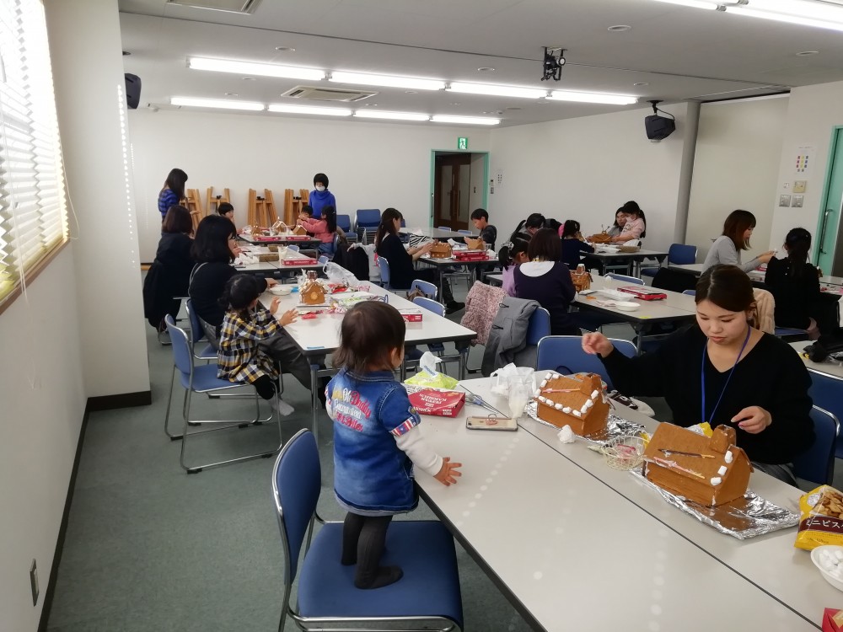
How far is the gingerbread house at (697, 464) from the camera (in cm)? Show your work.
Edge pixels: (643, 467), (751, 467)
Real size ≈ 28.1 cm
Size in pixels = 751 - 643 = 108 px
Focal length ≈ 580 px
Depth = focal length * real size / size in pixels = 580 * 28.1 / 108 = 150.9 cm
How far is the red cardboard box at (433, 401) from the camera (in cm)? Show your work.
Edge pixels: (408, 397), (464, 402)
Real size ≈ 20.6 cm
Size in pixels = sqrt((464 - 408)^2 + (402 - 397)^2) = 56 px
Depth = focal length * real size / size in pixels = 580 * 20.6 / 56 = 213.4 cm
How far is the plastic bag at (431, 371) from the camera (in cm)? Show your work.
Edge pixels: (404, 381), (458, 381)
Real size ≈ 21.5 cm
Size in pixels = 458 - 404 = 54 px
Depth = focal length * real size / size in pixels = 580 * 21.5 / 54 = 230.9 cm
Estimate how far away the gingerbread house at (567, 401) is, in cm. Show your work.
Edge pixels: (536, 405), (609, 405)
Real size ≈ 24.6 cm
Size in pixels = 609 - 536 = 73 px
Depth = focal length * real size / size in pixels = 580 * 24.6 / 73 = 195.5 cm
